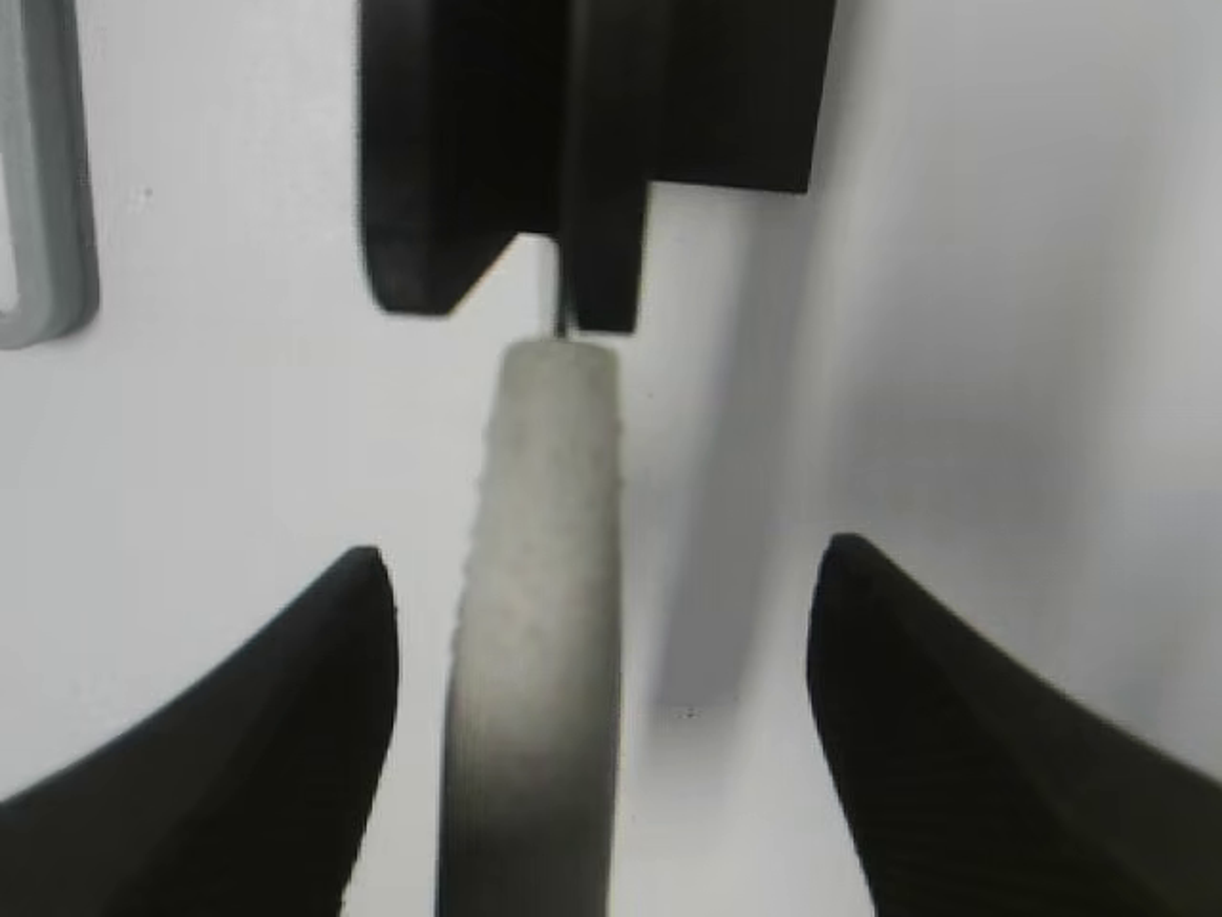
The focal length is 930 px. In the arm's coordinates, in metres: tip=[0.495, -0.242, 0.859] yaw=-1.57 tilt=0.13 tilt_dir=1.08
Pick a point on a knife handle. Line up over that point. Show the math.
Knife handle: at (537, 629)
Where the gripper would land: (605, 619)
Gap right in the image ≈ -0.002 m
Gap up in the image ≈ 0.023 m
Image right, in the arm's axes = (cos(yaw), sin(yaw)) = (cos(-1.57), sin(-1.57)) = (0.001, -1.000)
Image up, in the arm's axes = (-sin(yaw), cos(yaw)) = (1.000, 0.001)
Move = gap right × image right + gap up × image up = -0.002 × (0.001, -1.000) + 0.023 × (1.000, 0.001) = (0.023, 0.002) m
New position = tip + move = (0.495, -0.242) + (0.023, 0.002) = (0.518, -0.240) m
Length of the move = √(0.023² + 0.002²) = 0.023 m
Lined up before the move (within 0.02 m)? 0.023 ≥ 0.02, so no
